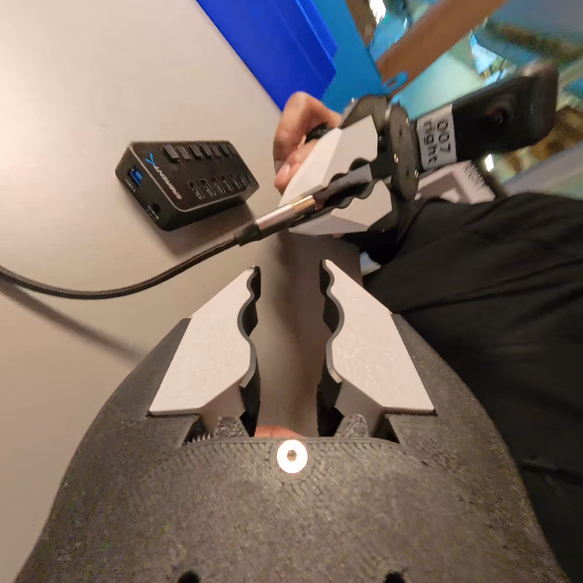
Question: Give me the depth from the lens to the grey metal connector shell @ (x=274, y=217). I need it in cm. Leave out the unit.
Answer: 12.4

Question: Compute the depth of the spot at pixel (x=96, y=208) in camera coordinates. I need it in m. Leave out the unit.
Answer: 0.141

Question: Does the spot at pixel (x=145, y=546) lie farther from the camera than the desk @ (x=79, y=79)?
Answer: No.

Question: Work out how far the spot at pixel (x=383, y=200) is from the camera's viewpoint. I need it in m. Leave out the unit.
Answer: 0.183

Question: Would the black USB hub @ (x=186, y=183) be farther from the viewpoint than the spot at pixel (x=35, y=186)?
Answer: Yes.

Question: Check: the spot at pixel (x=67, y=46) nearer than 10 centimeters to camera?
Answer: No.

